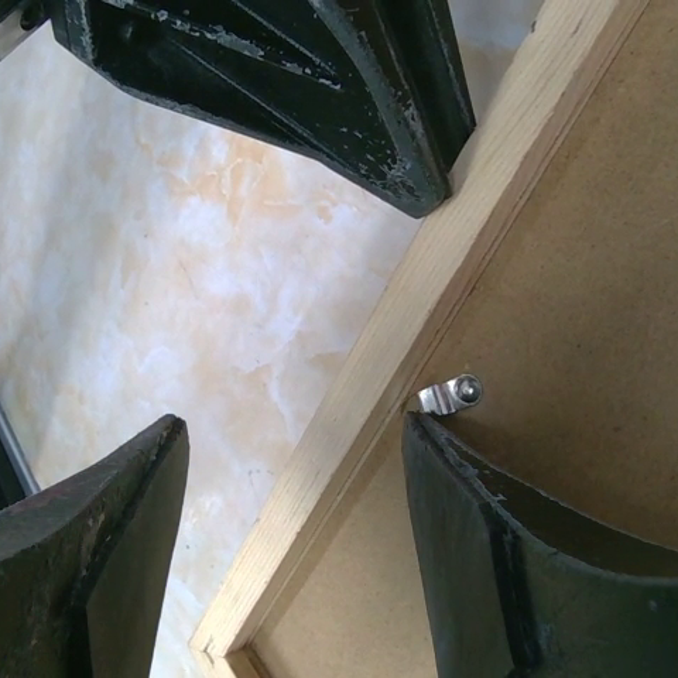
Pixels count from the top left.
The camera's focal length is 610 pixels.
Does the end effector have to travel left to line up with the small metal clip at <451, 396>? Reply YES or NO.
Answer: NO
